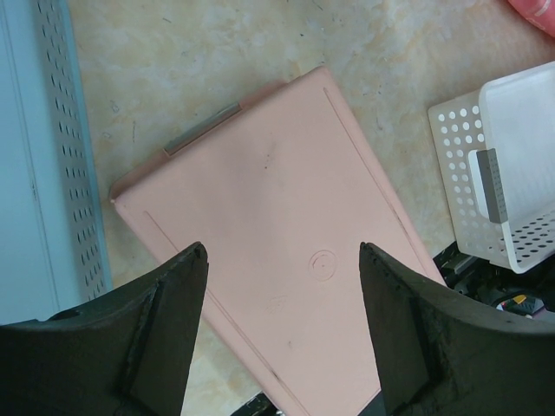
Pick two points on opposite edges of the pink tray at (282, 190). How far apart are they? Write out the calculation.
Real size ~ 18.8 cm
Edge pixels: (204, 314), (399, 204)
Apparent size = sqrt((399 - 204)**2 + (314 - 204)**2) = 224 px
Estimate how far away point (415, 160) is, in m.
0.409
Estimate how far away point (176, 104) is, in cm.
30.6
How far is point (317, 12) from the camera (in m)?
0.352
